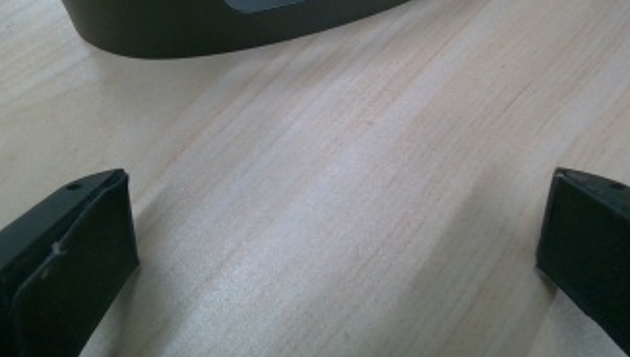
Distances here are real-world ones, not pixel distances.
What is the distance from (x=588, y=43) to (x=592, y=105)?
0.02 m

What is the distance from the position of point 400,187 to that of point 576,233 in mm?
41

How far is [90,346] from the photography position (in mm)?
84

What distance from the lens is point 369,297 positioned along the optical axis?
101 millimetres

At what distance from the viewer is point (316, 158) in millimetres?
114

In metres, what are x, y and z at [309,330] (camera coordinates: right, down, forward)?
(-0.001, 0.035, 0.098)

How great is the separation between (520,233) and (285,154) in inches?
2.48

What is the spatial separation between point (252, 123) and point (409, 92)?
4.6cm

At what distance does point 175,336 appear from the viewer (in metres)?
0.10

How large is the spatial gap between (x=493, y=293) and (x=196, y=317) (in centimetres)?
7.0

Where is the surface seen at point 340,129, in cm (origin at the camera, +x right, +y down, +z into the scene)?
(0.7, -1.4, 11.8)

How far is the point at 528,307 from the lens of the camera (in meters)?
0.10

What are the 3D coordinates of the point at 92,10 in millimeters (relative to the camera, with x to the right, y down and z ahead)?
(-62, -46, 111)

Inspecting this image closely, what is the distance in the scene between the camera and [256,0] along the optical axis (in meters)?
0.12

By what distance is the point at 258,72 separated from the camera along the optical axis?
0.407 feet

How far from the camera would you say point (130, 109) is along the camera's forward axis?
118 millimetres

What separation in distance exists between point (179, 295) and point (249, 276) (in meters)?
0.02

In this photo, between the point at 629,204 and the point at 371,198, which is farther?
the point at 371,198

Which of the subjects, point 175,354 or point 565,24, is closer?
point 175,354

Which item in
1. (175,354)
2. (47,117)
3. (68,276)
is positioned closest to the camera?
(68,276)

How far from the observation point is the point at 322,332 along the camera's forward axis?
9.8 centimetres

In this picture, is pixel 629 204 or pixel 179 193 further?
pixel 179 193

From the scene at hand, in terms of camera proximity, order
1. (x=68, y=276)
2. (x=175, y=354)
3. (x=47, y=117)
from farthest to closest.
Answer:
(x=47, y=117), (x=175, y=354), (x=68, y=276)
